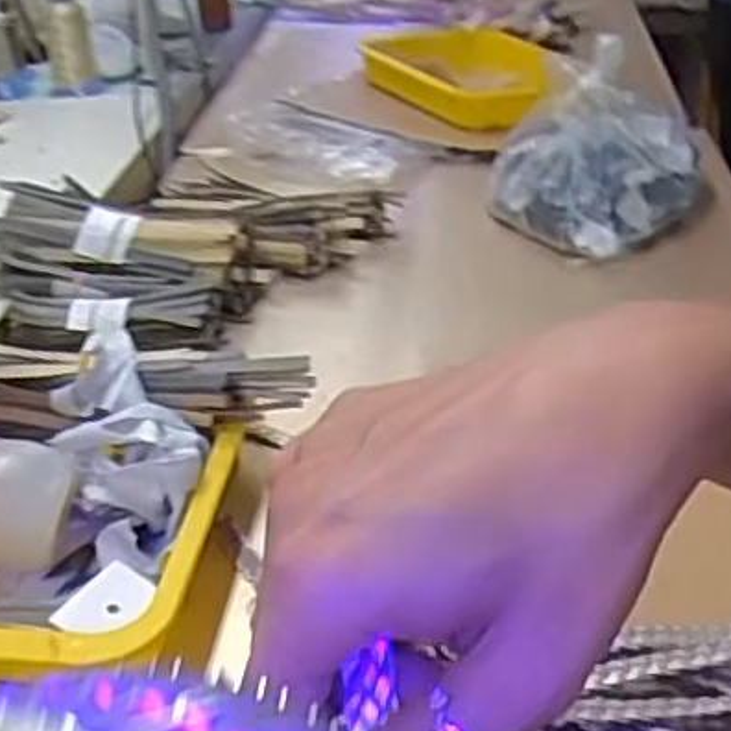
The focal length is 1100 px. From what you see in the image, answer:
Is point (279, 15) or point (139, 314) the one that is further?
point (279, 15)

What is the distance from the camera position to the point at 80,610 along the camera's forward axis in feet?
1.682

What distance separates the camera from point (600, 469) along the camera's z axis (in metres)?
0.215

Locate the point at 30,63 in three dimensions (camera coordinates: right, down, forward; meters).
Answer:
(-0.414, -0.371, 1.348)

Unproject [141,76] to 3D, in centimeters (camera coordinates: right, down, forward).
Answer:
(-25.4, -32.4, 123.9)

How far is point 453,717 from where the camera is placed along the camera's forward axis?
0.224 m

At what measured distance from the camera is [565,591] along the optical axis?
21.6cm

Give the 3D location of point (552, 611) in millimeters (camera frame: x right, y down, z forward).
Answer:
(36, 48, 216)

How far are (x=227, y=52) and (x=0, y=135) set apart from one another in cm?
43.4

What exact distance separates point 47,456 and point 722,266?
53.0 cm

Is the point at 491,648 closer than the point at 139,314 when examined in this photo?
Yes

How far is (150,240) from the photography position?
0.793 metres

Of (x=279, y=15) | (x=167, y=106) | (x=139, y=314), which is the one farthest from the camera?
(x=279, y=15)

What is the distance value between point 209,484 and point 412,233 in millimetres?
407

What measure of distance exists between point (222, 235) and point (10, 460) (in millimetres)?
293

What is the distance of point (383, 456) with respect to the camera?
23.2 centimetres

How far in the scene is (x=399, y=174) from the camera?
39.31 inches

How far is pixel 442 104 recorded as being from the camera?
42.28 inches

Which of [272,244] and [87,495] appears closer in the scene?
[87,495]

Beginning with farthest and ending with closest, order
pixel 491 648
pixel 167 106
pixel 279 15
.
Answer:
pixel 279 15
pixel 167 106
pixel 491 648

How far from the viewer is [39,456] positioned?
550mm

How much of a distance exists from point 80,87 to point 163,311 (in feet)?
1.875

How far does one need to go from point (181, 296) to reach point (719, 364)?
563 millimetres
